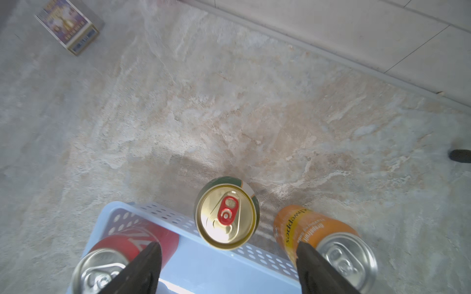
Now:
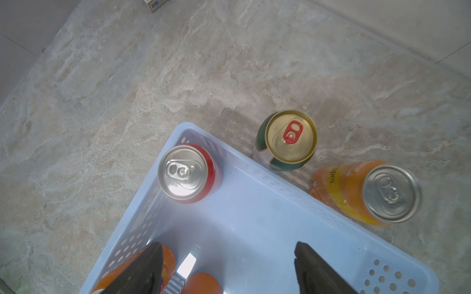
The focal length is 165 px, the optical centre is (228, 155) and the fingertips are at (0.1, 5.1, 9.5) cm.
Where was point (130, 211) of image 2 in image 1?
out of view
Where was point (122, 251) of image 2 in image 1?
out of view
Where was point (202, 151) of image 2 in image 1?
[127, 248]
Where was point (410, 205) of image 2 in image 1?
[365, 276]
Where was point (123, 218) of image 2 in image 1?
out of view
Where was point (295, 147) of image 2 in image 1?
[234, 226]
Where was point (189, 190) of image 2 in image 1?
out of view
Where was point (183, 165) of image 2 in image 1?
[103, 273]
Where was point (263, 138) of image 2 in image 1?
[197, 219]
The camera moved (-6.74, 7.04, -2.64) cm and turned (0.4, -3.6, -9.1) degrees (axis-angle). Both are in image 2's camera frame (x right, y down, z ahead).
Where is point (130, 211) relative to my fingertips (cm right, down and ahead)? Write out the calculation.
Same point in image 1: out of view, so can't triangulate
Depth ≈ 21.0 cm
Right of the camera ≈ -12.4 cm
Down from the camera ≈ 6.5 cm
From the fingertips = (right, down, depth) - fingertips = (-12.4, 6.5, 21.0) - (0.1, 5.1, 9.5) = (-12.5, 1.4, 11.5) cm
Would the fingertips close on that exact spot? no
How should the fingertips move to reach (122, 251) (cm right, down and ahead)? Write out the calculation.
Same point in image 1: out of view, so can't triangulate
Depth ≈ 22.5 cm
Right of the camera ≈ -14.4 cm
Down from the camera ≈ 12.1 cm
From the fingertips = (right, down, depth) - fingertips = (-14.4, 12.1, 22.5) - (0.1, 5.1, 9.5) = (-14.5, 7.0, 13.0) cm
Would the fingertips close on that exact spot? no
